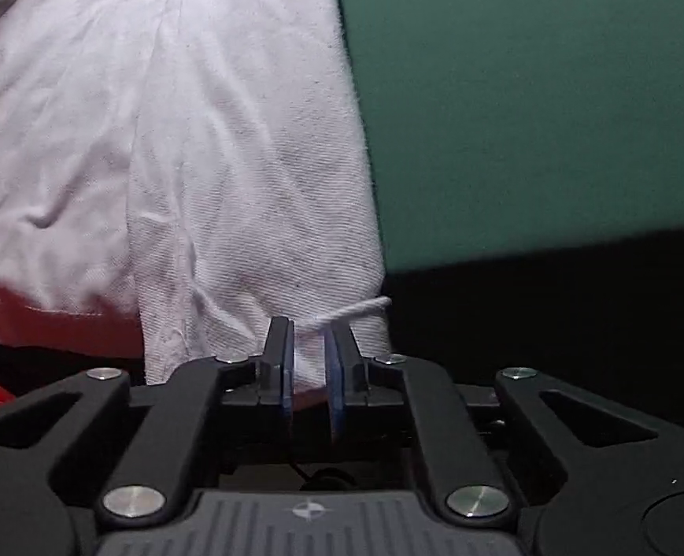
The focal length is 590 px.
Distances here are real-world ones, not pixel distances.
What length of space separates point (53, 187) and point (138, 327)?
0.090 metres

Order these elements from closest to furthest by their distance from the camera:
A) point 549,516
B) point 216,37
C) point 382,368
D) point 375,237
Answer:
point 549,516 < point 382,368 < point 375,237 < point 216,37

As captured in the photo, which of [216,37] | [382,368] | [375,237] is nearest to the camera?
[382,368]

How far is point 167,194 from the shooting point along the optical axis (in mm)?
228

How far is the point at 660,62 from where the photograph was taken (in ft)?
0.649

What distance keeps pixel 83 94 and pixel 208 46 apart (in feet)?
0.253

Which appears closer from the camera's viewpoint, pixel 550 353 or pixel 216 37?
pixel 550 353

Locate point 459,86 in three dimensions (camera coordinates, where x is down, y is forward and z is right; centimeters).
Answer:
(-7.5, 22.0, 4.7)

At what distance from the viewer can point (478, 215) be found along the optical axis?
0.647 ft

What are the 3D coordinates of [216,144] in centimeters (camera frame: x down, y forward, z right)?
(-5.5, 23.7, -5.3)

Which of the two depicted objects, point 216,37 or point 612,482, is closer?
point 612,482

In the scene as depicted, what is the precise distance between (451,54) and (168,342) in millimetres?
159

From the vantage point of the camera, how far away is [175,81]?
0.861 feet

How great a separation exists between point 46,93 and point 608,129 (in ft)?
0.950

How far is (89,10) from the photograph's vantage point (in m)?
0.320

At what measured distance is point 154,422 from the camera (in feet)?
0.245

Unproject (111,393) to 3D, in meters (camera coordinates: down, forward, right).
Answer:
(0.018, 0.080, -0.033)

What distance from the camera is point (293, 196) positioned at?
8.52 inches

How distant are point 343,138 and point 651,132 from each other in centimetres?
11.8

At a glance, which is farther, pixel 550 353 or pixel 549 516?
pixel 550 353

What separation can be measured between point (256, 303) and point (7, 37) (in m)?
0.305

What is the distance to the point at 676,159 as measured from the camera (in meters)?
0.182

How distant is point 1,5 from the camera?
0.375 m
